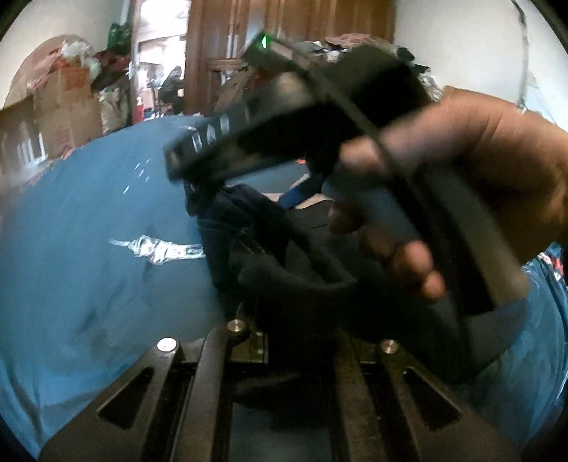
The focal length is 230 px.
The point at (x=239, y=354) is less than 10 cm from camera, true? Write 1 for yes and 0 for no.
1
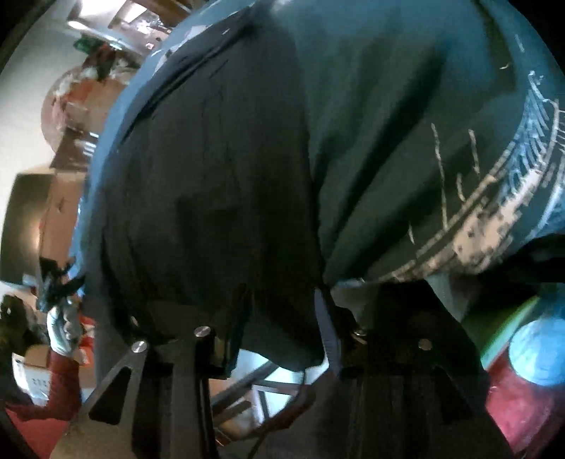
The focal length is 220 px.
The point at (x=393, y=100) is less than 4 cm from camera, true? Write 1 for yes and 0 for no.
0
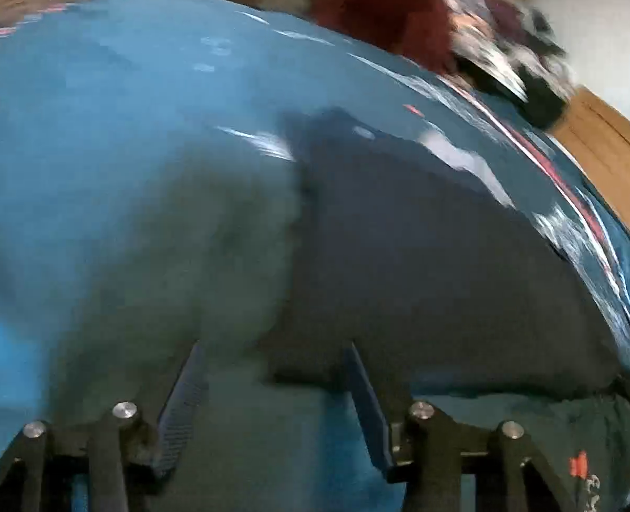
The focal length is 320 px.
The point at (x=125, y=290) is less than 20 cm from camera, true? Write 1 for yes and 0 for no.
1
